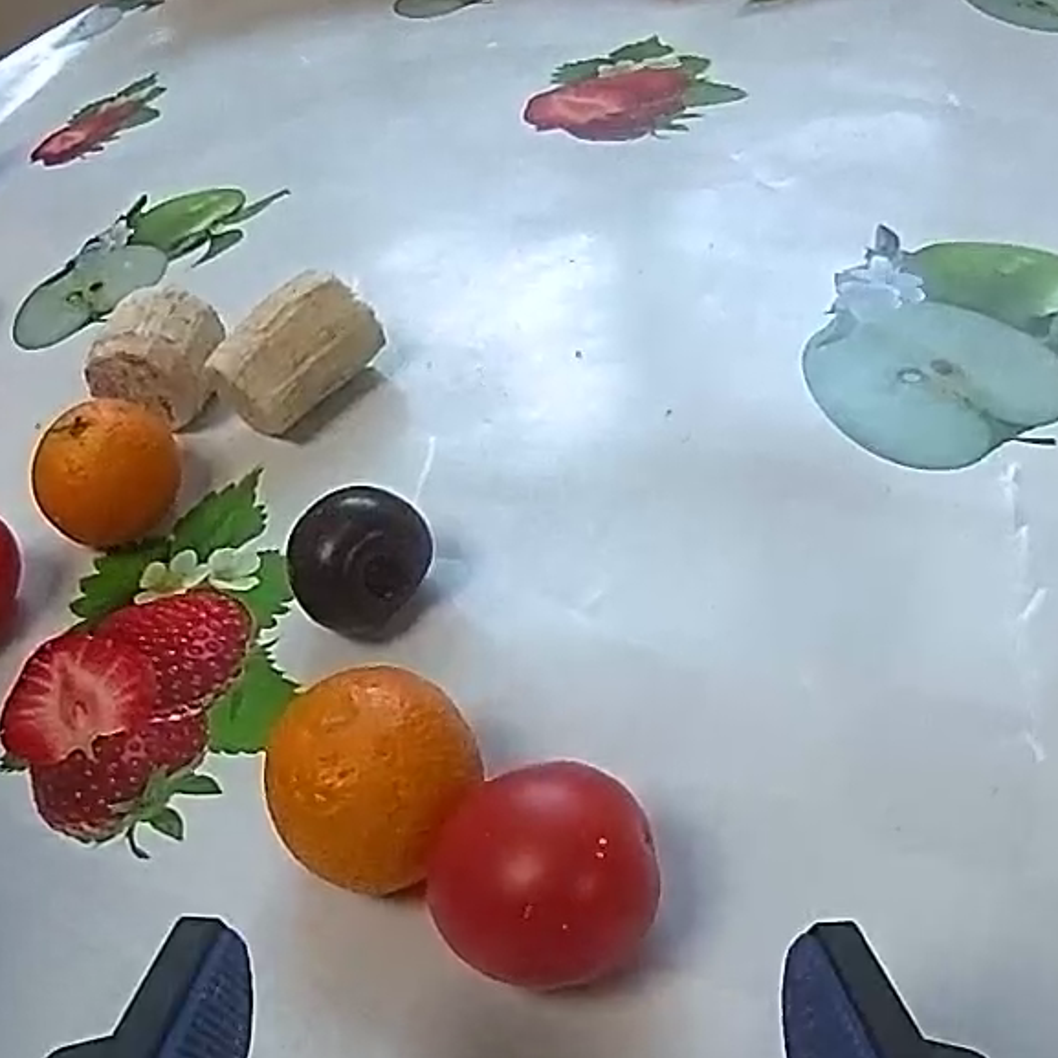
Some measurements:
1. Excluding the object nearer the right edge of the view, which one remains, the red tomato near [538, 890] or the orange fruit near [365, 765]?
the orange fruit
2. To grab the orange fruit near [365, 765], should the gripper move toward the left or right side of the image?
left
